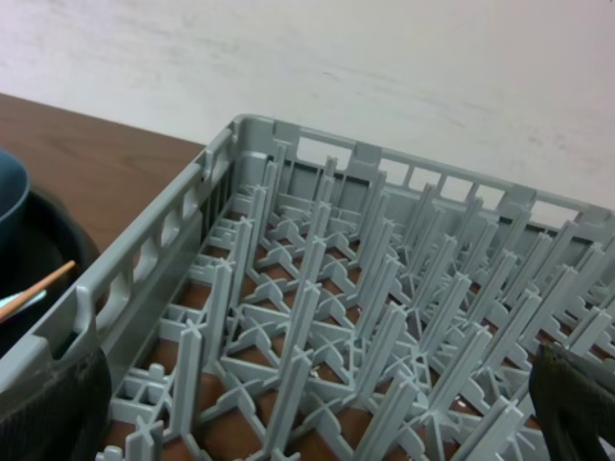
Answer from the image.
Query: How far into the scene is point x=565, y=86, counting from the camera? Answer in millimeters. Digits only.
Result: 522
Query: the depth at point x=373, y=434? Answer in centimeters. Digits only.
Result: 23.5
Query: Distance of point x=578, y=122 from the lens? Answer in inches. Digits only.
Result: 21.3
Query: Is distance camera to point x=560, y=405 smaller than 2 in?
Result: No
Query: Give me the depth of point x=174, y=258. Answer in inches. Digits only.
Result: 12.1
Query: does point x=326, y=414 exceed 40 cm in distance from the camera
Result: No
